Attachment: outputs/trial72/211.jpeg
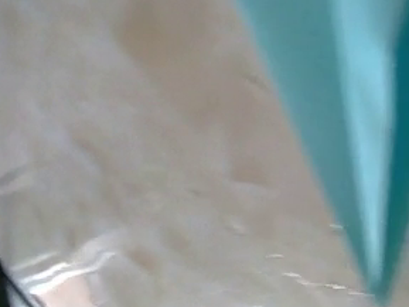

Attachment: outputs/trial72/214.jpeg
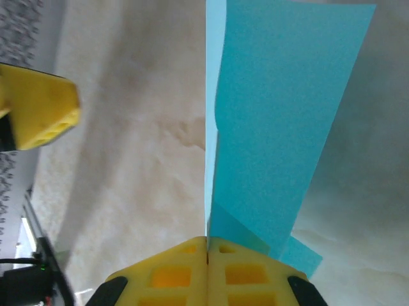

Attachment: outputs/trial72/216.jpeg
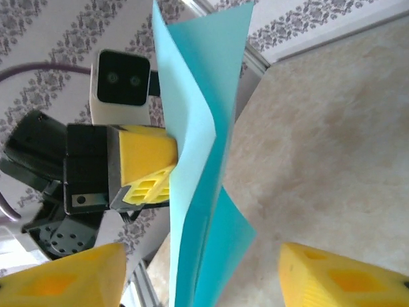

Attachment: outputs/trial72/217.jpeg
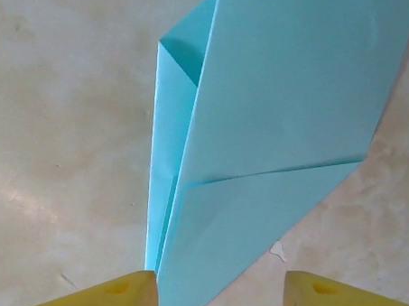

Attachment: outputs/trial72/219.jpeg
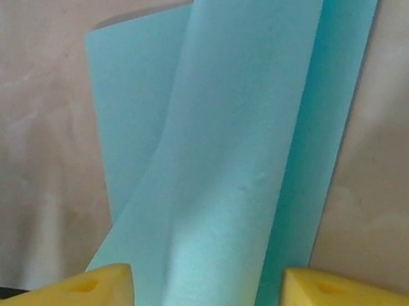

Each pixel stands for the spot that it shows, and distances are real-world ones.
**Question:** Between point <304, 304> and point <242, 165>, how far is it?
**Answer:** About 1.1 inches

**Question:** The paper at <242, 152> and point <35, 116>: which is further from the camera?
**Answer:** Point <35, 116>

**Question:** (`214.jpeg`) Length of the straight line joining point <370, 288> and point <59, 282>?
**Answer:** About 17.1 inches

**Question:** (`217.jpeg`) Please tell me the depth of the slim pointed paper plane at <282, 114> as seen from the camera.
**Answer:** About 5.0 inches

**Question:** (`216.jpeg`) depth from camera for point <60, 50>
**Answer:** About 26.1 inches

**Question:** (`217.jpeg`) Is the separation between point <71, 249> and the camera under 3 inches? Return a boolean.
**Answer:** False

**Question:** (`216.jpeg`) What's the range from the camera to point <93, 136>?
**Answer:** About 7.7 inches

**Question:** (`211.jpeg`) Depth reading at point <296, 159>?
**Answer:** About 4.6 inches

